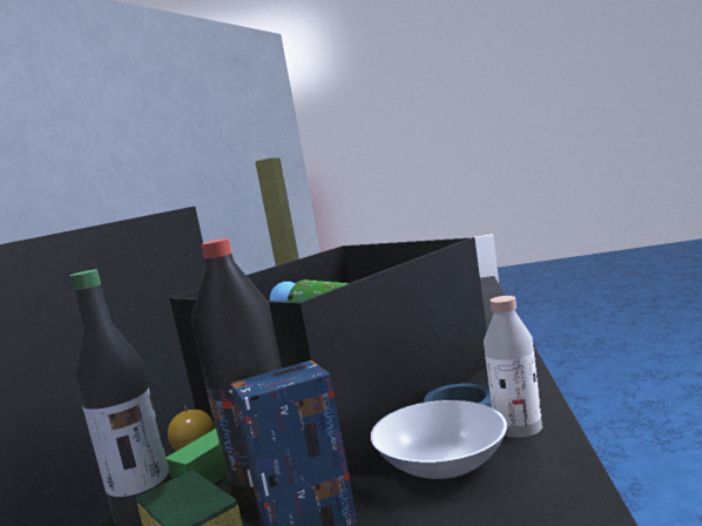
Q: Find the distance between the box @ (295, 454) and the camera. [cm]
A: 56.0 cm, roughly.
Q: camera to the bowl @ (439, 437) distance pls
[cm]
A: I'd say 73.9 cm.
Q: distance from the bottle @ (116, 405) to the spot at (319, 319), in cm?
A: It's about 25.3 cm.
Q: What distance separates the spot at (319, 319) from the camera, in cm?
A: It's 69.7 cm away.
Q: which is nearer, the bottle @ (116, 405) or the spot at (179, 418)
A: The bottle @ (116, 405) is nearer.
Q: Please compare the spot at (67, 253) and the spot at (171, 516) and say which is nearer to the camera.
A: The spot at (171, 516) is the nearer one.
